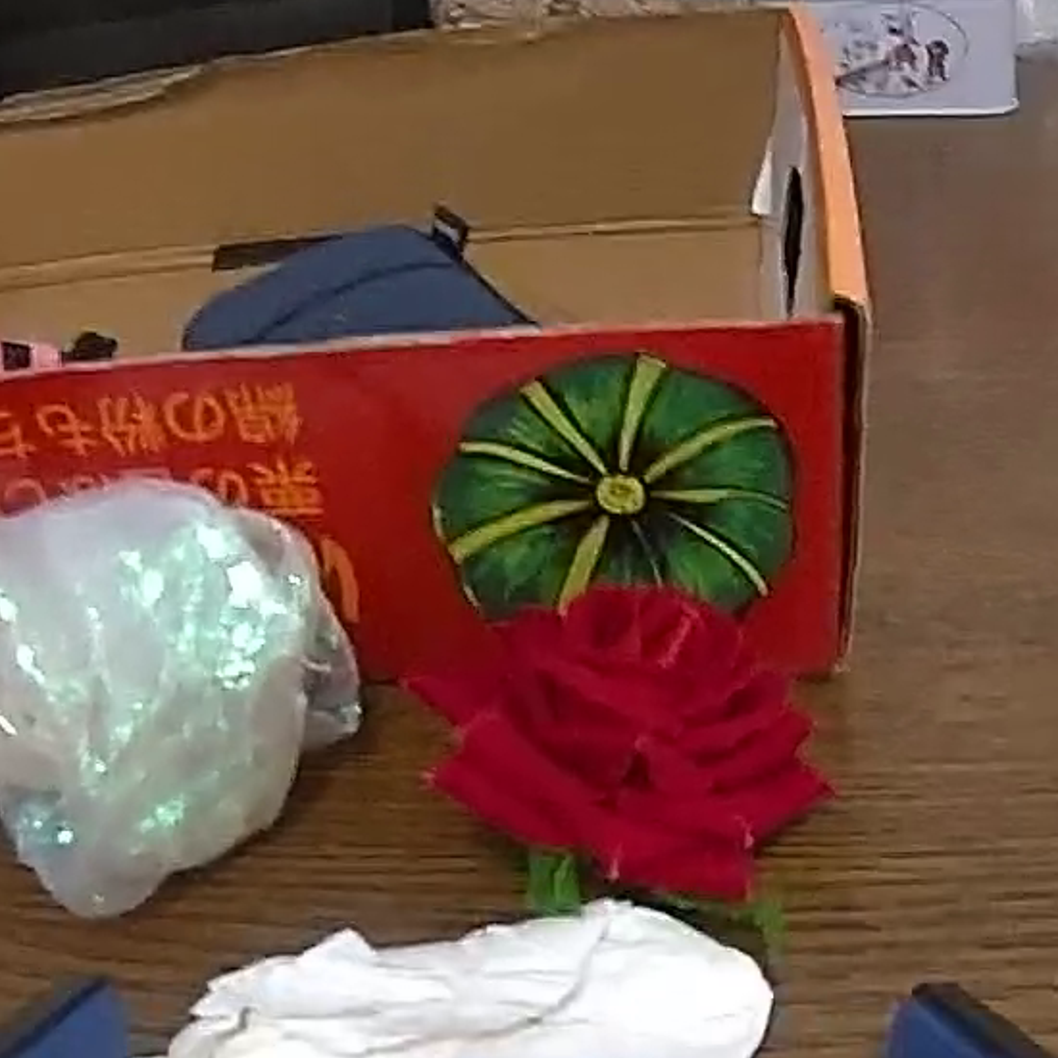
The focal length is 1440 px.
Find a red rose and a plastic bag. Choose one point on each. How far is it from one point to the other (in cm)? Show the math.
Red rose: at (624, 730), depth ~ 19.9 cm
Plastic bag: at (131, 651), depth ~ 20.1 cm
Difference across the image ~ 7.1 cm
Depth difference = 20.1 - 19.9 = 0.2 cm
Straight-line distance = sqrt(difference across the image**2 + depth difference**2) = sqrt(7.1**2 + 0.2**2) = 7.1 cm
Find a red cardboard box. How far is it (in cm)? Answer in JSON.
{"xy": [656, 181], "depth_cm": 42.3}
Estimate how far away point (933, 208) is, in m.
0.434
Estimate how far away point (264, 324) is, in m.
0.313
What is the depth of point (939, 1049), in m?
0.117
